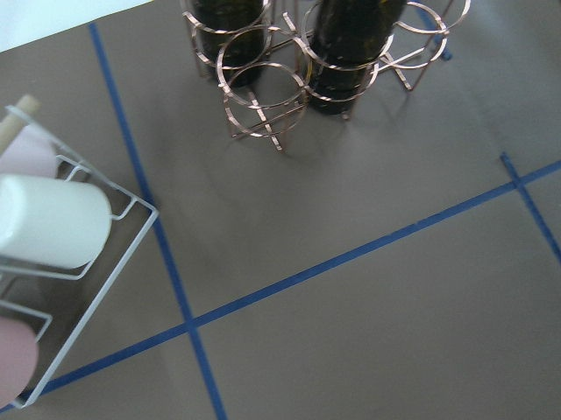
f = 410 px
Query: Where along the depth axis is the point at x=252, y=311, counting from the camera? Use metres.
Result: Somewhere near 0.408 m.
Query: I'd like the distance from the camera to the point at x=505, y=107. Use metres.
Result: The camera is 0.472 m from the point at x=505, y=107.
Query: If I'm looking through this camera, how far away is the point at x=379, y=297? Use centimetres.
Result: About 41.4 cm.
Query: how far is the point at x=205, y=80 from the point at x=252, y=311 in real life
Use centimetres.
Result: 26.7 cm
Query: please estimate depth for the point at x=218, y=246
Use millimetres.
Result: Depth: 426 mm.
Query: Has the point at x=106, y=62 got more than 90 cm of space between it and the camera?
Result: no
